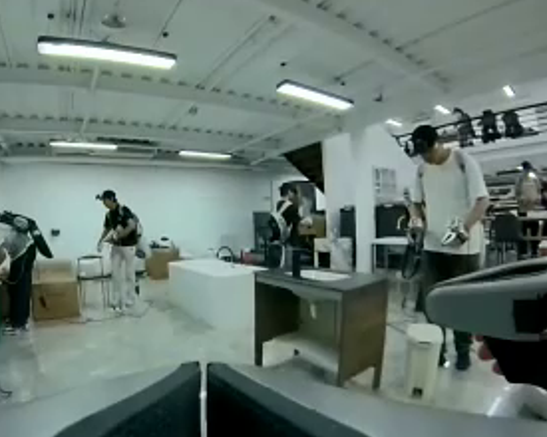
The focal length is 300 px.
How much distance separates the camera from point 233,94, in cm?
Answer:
Estimated at 417.0cm.
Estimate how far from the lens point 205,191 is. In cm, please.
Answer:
554.9cm or so.
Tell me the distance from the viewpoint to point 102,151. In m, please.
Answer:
4.673m.
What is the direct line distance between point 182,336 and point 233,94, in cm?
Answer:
The distance is about 332.3cm.
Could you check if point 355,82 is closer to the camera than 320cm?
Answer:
nope
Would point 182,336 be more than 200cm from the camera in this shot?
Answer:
yep
